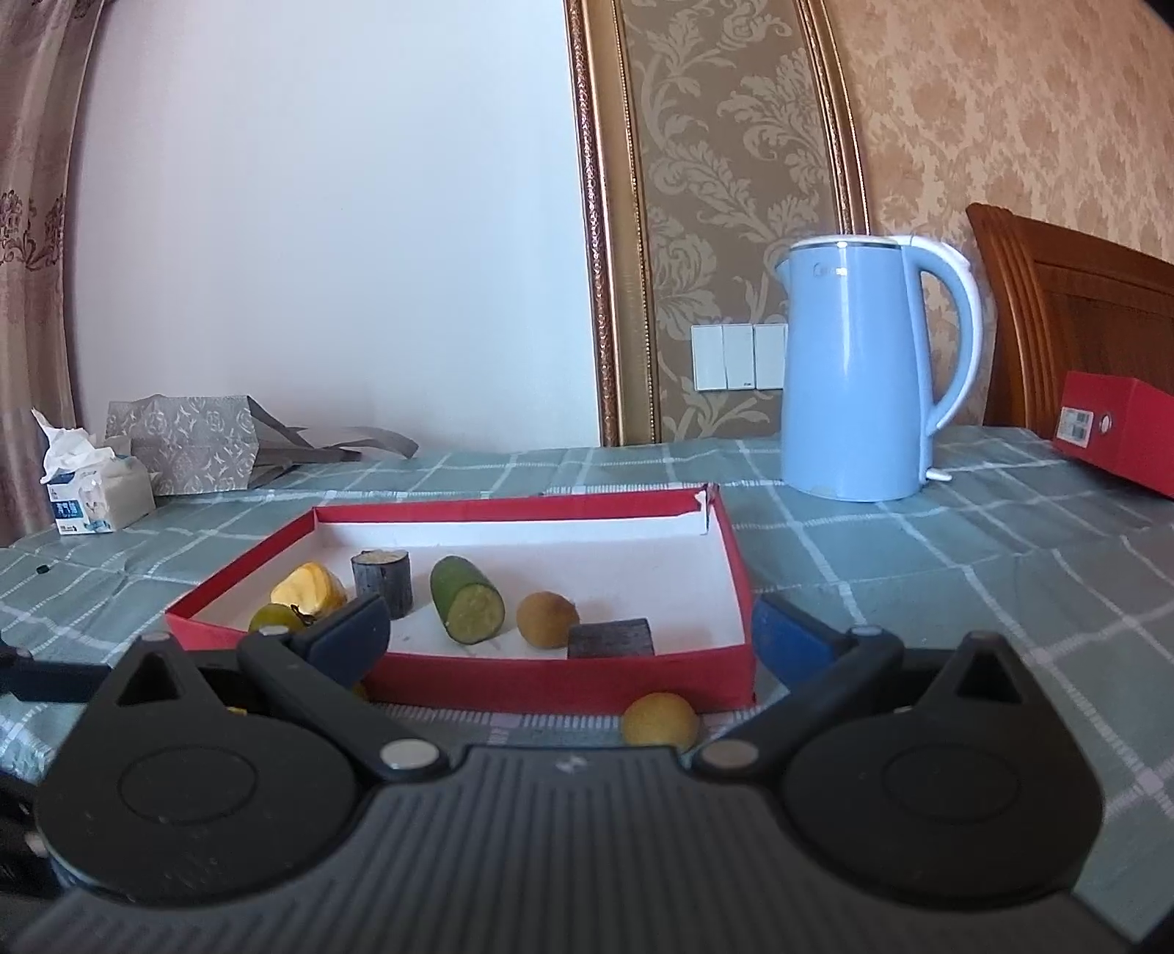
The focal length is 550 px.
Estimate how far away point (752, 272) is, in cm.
70.4
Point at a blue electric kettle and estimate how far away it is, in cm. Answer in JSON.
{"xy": [862, 415], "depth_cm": 42.9}
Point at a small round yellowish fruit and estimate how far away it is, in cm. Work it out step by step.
Location: (548, 617)
Opposite edges: (532, 644), (559, 594)
Span in pixels = √((559 − 532)² + (644 − 594)²) = 57 px
Real span ≈ 3.0 cm
Distance from the camera = focal length × real span ÷ span in pixels = 550 × 3.0 ÷ 57 = 28.9 cm
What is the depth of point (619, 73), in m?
0.640
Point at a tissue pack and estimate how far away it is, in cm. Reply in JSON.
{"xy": [100, 498], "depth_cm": 47.2}
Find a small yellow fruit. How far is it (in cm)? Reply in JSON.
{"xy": [658, 717], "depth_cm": 18.9}
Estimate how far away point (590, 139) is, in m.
0.667
